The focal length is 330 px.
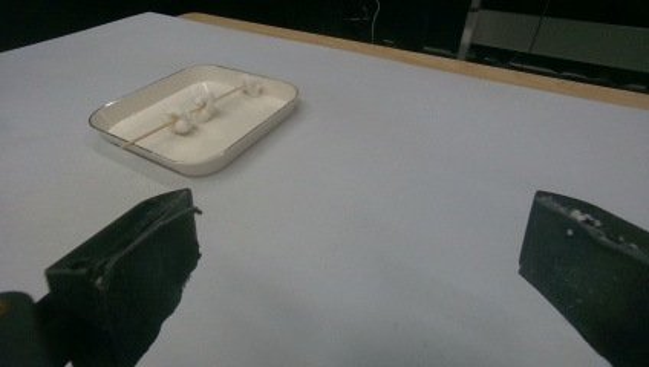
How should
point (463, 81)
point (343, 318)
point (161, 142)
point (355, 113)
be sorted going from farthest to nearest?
point (463, 81) > point (355, 113) > point (161, 142) > point (343, 318)

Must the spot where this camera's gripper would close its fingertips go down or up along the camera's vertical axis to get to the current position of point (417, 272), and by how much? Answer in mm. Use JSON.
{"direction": "down", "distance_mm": 45}

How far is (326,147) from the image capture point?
0.284 m

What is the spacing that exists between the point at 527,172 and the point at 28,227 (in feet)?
1.175

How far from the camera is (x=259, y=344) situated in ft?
0.531

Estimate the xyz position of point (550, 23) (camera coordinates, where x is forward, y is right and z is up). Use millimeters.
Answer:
(1311, 899, 635)

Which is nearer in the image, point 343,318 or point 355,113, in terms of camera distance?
point 343,318

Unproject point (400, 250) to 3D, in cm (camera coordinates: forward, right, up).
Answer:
(20.3, 4.6, -4.1)

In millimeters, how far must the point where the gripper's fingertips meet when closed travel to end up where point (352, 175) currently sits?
145

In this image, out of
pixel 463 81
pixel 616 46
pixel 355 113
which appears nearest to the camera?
pixel 355 113

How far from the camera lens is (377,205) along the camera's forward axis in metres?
0.231

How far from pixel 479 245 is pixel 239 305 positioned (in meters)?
0.146

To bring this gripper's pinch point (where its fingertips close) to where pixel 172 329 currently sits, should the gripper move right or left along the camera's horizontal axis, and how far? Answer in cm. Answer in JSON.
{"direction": "left", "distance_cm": 8.6}

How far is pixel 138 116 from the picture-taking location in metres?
0.327

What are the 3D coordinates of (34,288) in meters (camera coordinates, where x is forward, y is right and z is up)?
(0.187, -0.164, -0.060)

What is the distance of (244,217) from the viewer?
0.225 meters

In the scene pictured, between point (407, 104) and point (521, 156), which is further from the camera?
point (407, 104)

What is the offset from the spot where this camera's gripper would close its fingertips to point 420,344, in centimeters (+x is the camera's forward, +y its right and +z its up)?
(4.8, 3.8, -7.2)

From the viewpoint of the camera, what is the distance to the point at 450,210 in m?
0.226

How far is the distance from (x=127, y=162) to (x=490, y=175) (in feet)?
0.950

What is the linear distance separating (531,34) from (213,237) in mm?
1622

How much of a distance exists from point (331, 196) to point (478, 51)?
5.482ft

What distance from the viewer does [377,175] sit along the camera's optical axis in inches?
10.05

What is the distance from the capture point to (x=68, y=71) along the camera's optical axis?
0.419 meters

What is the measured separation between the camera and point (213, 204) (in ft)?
0.773

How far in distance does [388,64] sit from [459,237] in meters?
0.276
